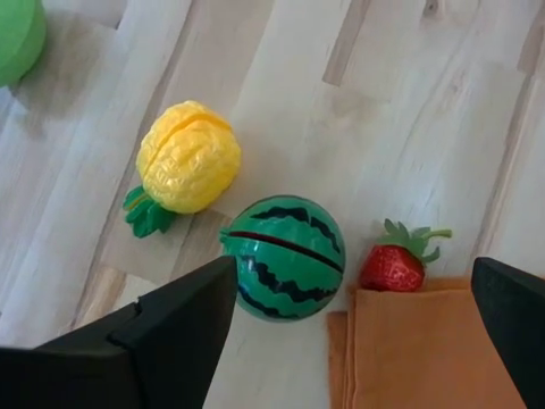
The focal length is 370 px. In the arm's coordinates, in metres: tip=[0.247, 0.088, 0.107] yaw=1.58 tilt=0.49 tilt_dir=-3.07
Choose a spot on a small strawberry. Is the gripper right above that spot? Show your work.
Small strawberry: at (394, 264)
Spot straight below the gripper: (349, 266)
Error right in the image ≈ 0.023 m
Error up in the image ≈ 0.001 m
Image right, in the arm's axes = (cos(yaw), sin(yaw)) = (cos(1.58), sin(1.58)) = (-0.009, 1.000)
Image up, in the arm's axes = (-sin(yaw), cos(yaw)) = (-1.000, -0.009)
Move = error right × image right + error up × image up = 0.023 × (-0.009, 1.000) + 0.001 × (-1.000, -0.009) = (-0.001, 0.023) m
Goal = tip + move = (0.247, 0.088) + (-0.001, 0.023) = (0.246, 0.111) m
Distance to move = √((-0.001)² + 0.023²) = 0.023 m
Lined up (within 0.02 m)? 0.023 ≥ 0.02, so no
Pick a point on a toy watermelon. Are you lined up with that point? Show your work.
Toy watermelon: at (286, 256)
Spot straight below the gripper: (349, 266)
Error right in the image ≈ -0.029 m
Error up in the image ≈ 0.004 m
Image right, in the arm's axes = (cos(yaw), sin(yaw)) = (cos(1.58), sin(1.58)) = (-0.009, 1.000)
Image up, in the arm's axes = (-sin(yaw), cos(yaw)) = (-1.000, -0.009)
Move = error right × image right + error up × image up = -0.029 × (-0.009, 1.000) + 0.004 × (-1.000, -0.009) = (-0.004, -0.029) m
Goal = tip + move = (0.247, 0.088) + (-0.004, -0.029) = (0.243, 0.059) m
Distance to move = √((-0.004)² + (-0.029)²) = 0.029 m
Lined up (within 0.02 m)? 0.029 ≥ 0.02, so no
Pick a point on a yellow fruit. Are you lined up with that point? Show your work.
Yellow fruit: at (190, 159)
Spot straight below the gripper: (349, 266)
Error right in the image ≈ -0.078 m
Error up in the image ≈ 0.052 m
Image right, in the arm's axes = (cos(yaw), sin(yaw)) = (cos(1.58), sin(1.58)) = (-0.009, 1.000)
Image up, in the arm's axes = (-sin(yaw), cos(yaw)) = (-1.000, -0.009)
Move = error right × image right + error up × image up = -0.078 × (-0.009, 1.000) + 0.052 × (-1.000, -0.009) = (-0.051, -0.078) m
Goal = tip + move = (0.247, 0.088) + (-0.051, -0.078) = (0.196, 0.010) m
Distance to move = √((-0.051)² + (-0.078)²) = 0.093 m
Lined up (within 0.02 m)? 0.093 ≥ 0.02, so no
